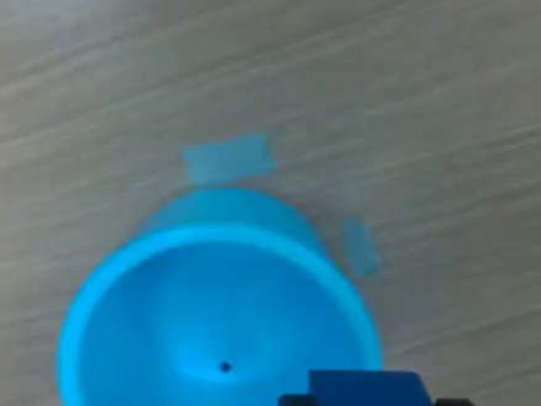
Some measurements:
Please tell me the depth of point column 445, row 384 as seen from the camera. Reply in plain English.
About 31.7 cm from the camera.
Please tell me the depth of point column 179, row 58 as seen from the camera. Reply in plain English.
About 27.8 cm from the camera.
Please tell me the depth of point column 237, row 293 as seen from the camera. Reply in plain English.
About 29.9 cm from the camera.
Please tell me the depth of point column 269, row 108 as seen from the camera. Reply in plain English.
About 28.4 cm from the camera.
